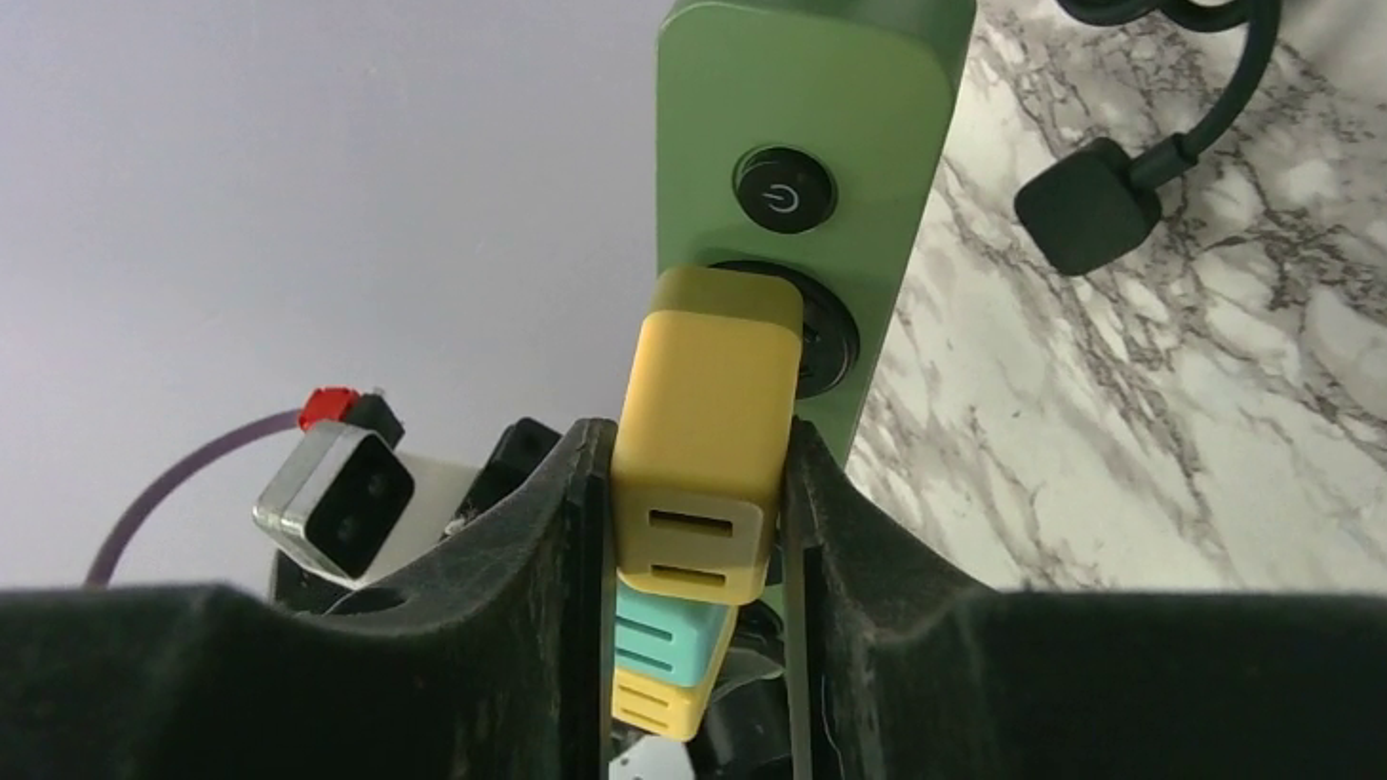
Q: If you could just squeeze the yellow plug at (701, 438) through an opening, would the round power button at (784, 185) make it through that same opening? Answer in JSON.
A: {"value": "yes"}
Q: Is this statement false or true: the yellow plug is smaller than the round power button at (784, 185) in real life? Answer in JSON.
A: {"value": "false"}
